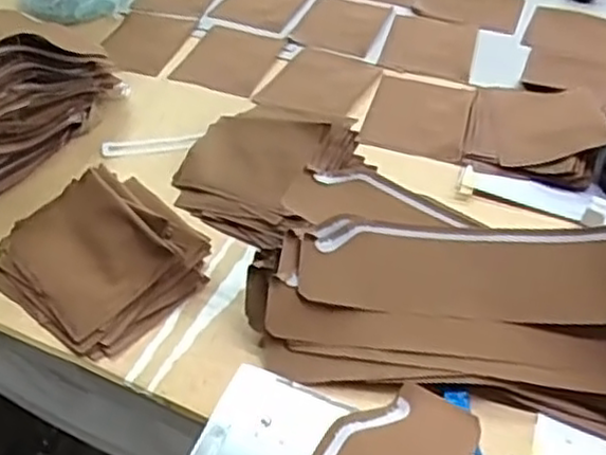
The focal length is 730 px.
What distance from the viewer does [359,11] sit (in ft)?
4.370

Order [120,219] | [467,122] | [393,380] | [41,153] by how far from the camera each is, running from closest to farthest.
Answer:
[393,380], [120,219], [41,153], [467,122]

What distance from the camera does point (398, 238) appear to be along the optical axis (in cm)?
81.0

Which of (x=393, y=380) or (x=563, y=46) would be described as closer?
(x=393, y=380)

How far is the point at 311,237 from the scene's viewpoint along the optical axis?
31.03 inches

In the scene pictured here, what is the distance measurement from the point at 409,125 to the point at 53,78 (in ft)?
1.741

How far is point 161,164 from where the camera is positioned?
3.275ft

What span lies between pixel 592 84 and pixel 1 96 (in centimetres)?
88.8

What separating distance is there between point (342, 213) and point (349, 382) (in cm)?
19.0

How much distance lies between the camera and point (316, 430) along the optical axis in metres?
0.582

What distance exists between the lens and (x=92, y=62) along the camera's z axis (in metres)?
1.034

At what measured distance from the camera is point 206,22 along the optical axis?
132.1 cm

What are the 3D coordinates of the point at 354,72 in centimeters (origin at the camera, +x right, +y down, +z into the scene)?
(8.4, -25.4, 119.5)

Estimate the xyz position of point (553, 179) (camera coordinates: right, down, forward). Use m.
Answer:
(0.330, -0.066, 1.015)

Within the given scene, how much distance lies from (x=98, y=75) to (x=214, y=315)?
465mm

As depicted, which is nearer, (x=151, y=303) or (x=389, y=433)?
(x=389, y=433)

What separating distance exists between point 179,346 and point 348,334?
0.177 metres

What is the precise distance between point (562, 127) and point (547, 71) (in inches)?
8.10

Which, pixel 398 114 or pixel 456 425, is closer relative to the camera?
pixel 456 425

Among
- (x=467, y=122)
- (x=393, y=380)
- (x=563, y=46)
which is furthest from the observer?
(x=563, y=46)

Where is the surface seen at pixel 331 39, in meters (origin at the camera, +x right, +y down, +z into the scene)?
(0.050, -0.326, 1.256)

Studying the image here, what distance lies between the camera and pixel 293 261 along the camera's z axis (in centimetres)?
77.5

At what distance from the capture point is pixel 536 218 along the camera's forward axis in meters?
0.953
